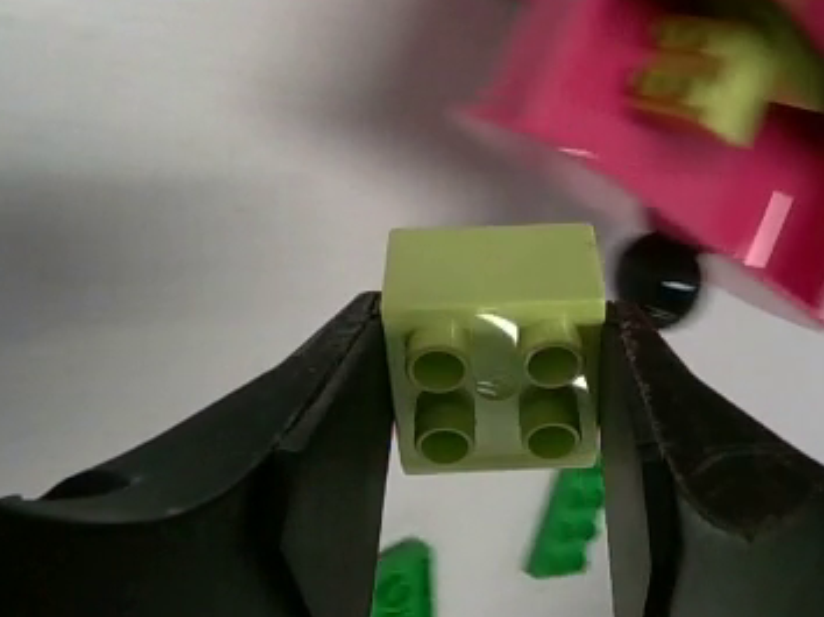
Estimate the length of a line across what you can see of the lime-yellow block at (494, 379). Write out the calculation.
Actual size ≈ 4.0 cm
Endpoints: (489, 226), (497, 470)
Apparent size = √((497 - 489)² + (470 - 226)²) = 244 px
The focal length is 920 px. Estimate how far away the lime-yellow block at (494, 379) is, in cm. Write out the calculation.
Distance from the camera = focal length · actual size / apparent size = 920 · 4.0 / 244 = 15.1 cm
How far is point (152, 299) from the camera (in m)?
0.27
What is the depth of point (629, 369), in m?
0.11
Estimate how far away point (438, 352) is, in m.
0.14
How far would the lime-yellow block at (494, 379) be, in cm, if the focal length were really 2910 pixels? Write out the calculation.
Distance from the camera = focal length · actual size / apparent size = 2910 · 4.0 / 244 = 47.7 cm
